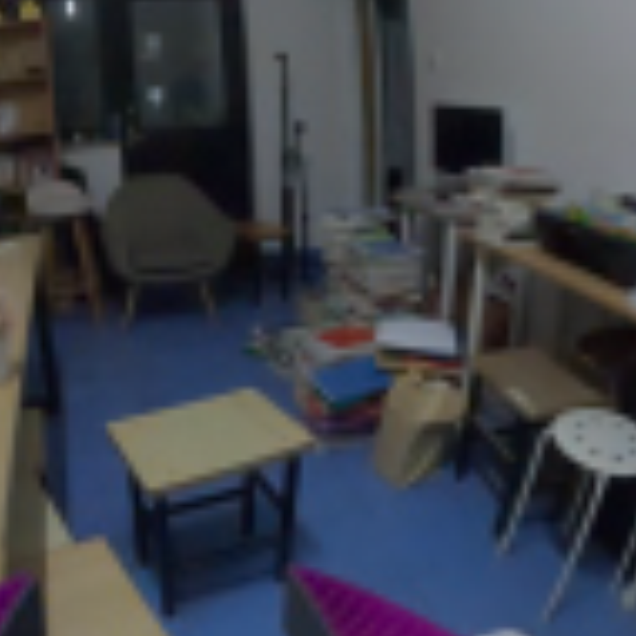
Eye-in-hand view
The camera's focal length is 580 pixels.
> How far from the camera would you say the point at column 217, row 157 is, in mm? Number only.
3824
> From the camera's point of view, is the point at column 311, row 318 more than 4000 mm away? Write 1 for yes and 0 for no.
0
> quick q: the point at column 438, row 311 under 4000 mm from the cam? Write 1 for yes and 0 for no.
1
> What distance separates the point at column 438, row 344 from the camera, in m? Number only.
2.126
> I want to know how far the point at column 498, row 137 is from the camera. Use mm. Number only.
2429
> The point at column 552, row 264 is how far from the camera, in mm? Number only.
1656
